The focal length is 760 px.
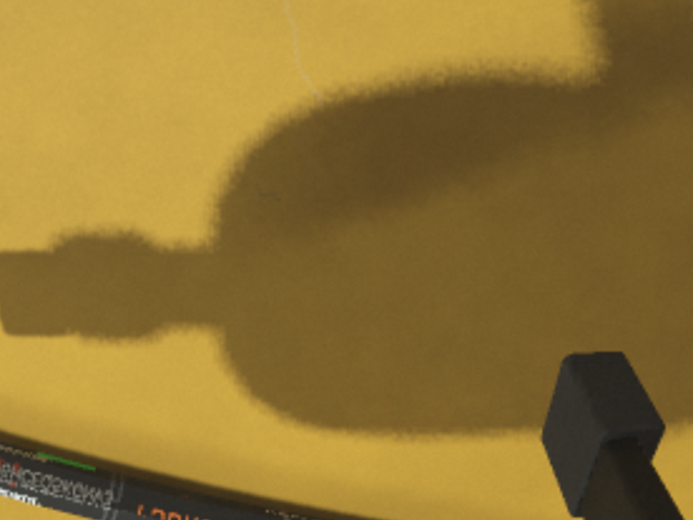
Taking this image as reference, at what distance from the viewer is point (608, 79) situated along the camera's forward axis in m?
0.103

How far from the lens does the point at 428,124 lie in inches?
4.10

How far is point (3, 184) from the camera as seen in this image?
4.03 inches

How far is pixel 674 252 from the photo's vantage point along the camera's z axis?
0.394 ft

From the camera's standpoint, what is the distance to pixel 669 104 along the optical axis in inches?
4.16
